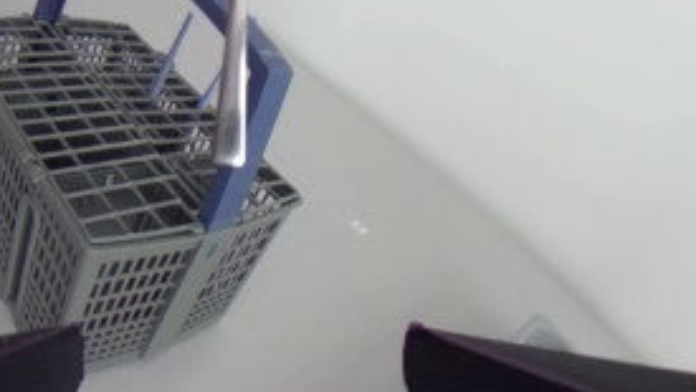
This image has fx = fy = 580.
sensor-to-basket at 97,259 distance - 230 mm
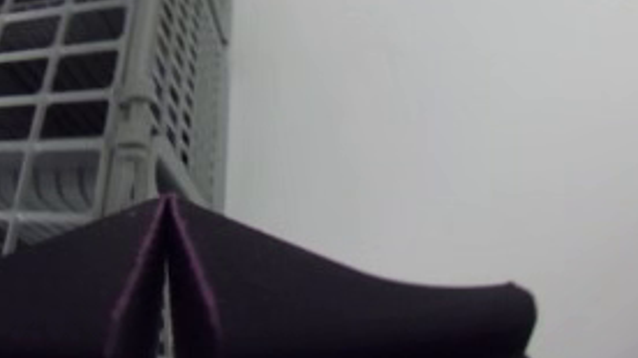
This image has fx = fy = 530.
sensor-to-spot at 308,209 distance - 225 mm
